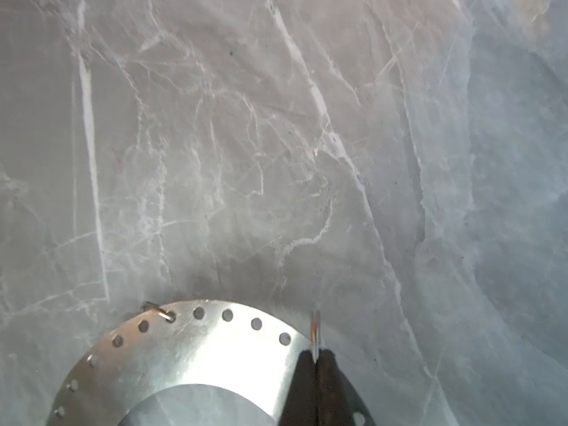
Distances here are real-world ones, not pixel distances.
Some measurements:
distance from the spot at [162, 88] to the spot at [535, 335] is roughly twenty-four centimetres
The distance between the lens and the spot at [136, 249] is sixteen centimetres.
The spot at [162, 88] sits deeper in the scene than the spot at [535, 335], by three centimetres.
